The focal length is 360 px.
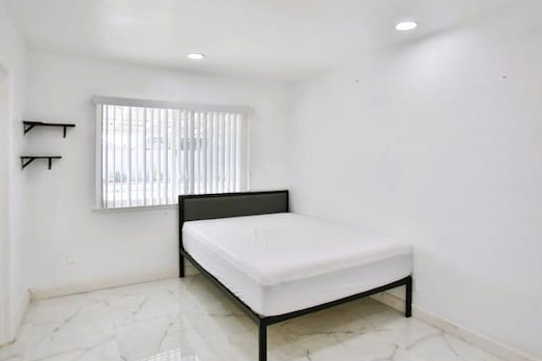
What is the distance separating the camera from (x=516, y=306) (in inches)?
94.7

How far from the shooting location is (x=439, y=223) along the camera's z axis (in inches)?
114

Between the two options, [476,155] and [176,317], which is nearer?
[476,155]

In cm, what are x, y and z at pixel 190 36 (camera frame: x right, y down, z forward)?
(-69, -122, 301)

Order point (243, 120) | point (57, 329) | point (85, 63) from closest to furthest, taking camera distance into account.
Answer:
point (57, 329), point (85, 63), point (243, 120)

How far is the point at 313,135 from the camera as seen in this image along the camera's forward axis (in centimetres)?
444

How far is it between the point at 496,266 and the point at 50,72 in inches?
169

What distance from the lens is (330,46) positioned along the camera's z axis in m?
3.24

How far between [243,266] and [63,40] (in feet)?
8.33

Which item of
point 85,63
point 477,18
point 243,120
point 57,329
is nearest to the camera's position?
point 477,18

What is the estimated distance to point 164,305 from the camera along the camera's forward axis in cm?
348

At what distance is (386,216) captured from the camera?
3.41 m

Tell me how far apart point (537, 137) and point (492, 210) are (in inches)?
22.8

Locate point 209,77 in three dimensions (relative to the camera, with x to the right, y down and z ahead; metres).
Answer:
(-0.75, -1.27, 4.35)

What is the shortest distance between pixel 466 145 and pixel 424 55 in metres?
0.88

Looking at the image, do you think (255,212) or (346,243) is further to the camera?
(255,212)

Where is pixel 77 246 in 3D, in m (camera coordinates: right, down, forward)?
(-1.99, 0.67, 3.78)

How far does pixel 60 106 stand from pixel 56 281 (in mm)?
1762

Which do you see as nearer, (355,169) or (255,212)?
(355,169)

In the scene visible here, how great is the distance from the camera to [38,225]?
361cm

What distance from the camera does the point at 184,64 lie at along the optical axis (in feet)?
12.9

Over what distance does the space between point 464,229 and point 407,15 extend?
1.67 meters

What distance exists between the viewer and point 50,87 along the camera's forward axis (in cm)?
359
